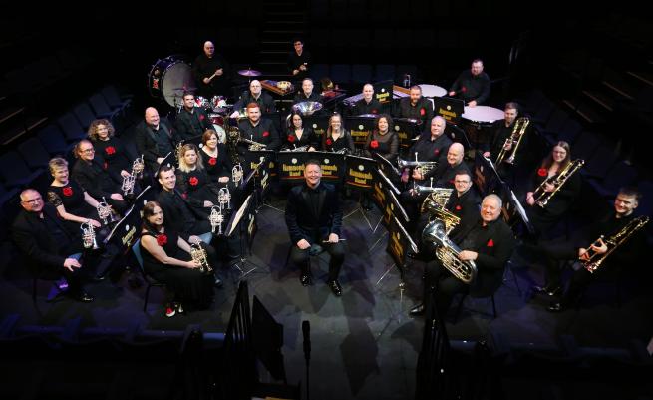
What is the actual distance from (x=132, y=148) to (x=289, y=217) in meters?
5.36

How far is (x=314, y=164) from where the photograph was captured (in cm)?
562

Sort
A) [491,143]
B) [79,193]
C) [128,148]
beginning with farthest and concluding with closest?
[128,148]
[491,143]
[79,193]

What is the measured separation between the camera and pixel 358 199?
7.86 m

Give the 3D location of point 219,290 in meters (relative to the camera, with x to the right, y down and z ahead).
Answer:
(-1.33, 1.13, 5.86)

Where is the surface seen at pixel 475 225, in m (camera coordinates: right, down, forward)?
(1.65, 0.29, 5.25)

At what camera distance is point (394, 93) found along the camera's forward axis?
396 inches

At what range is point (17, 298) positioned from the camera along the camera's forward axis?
568 cm

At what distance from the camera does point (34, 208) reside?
519 cm

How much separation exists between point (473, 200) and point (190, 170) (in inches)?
142

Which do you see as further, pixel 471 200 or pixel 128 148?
pixel 128 148

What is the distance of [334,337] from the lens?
515 centimetres

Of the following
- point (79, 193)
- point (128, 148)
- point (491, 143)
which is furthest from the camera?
point (128, 148)

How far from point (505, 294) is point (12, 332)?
5.28 meters

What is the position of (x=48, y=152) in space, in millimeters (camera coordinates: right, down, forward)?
(-4569, -786, 7750)

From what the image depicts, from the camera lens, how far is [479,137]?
8672 millimetres

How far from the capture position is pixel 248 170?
23.1 ft

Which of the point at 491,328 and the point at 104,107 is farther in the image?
the point at 104,107

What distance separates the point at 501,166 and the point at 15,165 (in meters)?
7.47

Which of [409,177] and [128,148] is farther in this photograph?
[128,148]

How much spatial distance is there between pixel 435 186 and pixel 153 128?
4583 millimetres

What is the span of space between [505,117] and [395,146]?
1.90m

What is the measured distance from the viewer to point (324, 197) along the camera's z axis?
18.6 ft
